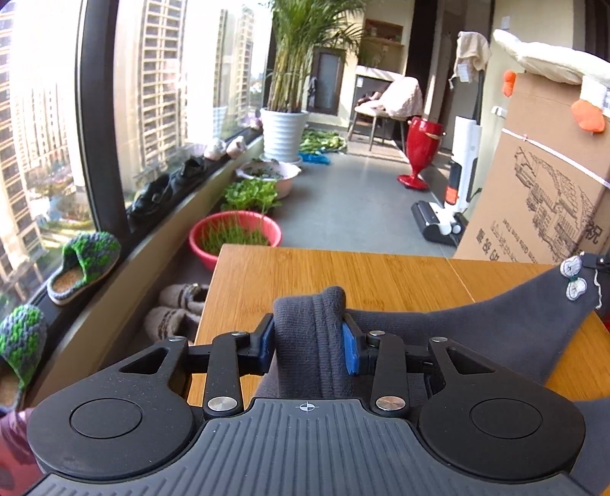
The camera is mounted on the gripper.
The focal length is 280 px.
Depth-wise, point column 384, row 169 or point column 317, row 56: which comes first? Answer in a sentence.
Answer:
The nearer to the camera, of point column 384, row 169 and point column 317, row 56, is point column 384, row 169.
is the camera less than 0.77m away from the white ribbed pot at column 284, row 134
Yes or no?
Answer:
No.
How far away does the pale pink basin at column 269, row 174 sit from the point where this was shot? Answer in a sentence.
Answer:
The camera's distance to the pale pink basin at column 269, row 174 comes out to 1.55m.
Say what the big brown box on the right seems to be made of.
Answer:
Cardboard
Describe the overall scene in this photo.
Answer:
A gripper holds part of a dark grey cloth over a wooden surface in a long, bright room beside tall windows. Plants in pots and basins, shoes, and a large cardboard box are around it, with a chair further back. High-rise buildings can be seen outside.
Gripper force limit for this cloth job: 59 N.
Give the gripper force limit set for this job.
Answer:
59 N
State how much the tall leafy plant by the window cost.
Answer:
I can't tell the plant's price from a photo.
